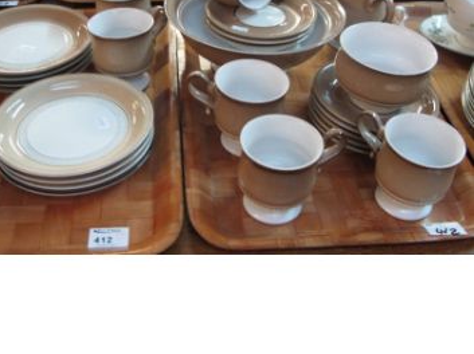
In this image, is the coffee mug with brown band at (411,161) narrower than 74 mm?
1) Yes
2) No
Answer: 2
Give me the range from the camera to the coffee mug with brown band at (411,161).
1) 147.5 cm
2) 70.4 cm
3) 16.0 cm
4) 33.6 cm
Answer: 2
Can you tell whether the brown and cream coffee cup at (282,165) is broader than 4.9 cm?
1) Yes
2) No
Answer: 1
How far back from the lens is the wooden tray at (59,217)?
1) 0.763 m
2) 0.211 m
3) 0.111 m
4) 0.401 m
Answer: 1
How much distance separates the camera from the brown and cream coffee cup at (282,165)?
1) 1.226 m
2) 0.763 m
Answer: 2
